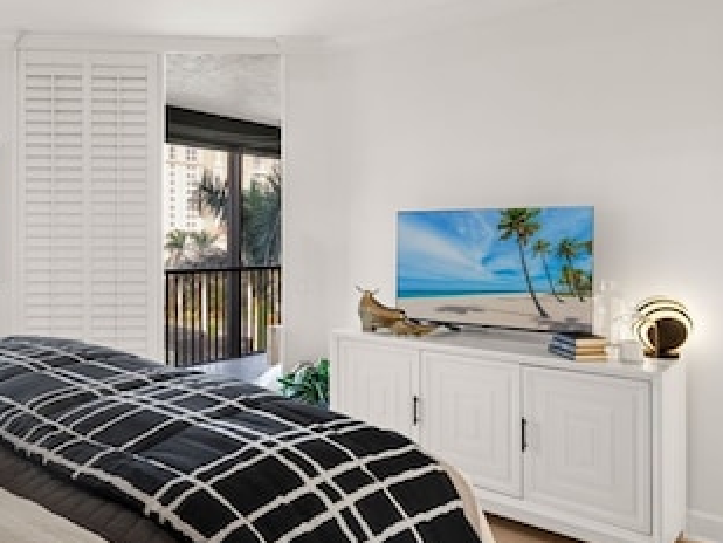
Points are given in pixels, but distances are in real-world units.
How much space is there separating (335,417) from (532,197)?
2.28 m

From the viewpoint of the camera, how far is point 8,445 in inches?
57.3

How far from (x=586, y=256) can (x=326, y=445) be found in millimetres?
2202

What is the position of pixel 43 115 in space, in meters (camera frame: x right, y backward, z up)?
(-2.01, -4.11, 0.98)

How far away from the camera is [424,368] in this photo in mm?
3357

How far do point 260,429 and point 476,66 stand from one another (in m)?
2.84

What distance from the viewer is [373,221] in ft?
13.7

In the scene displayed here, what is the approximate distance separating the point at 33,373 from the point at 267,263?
5224 mm

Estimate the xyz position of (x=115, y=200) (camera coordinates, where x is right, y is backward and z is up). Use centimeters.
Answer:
(-158, -422, 46)

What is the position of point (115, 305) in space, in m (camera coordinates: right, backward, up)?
(-1.58, -4.23, -0.21)

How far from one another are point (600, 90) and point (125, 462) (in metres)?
2.87

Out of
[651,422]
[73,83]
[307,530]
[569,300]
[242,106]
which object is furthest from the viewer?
[242,106]

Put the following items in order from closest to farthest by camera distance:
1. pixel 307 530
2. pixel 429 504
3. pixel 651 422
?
1. pixel 307 530
2. pixel 429 504
3. pixel 651 422

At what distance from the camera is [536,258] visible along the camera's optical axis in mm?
3362

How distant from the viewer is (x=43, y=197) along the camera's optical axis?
13.6 feet

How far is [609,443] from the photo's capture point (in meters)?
2.84

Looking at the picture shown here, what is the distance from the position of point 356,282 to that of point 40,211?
2047mm

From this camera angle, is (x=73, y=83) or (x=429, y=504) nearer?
(x=429, y=504)

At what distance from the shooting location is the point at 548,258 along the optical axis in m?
3.33

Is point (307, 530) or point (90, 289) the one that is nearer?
point (307, 530)

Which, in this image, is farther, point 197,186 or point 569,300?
point 197,186

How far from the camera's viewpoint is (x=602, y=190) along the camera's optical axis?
3.32 metres

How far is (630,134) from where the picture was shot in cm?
323
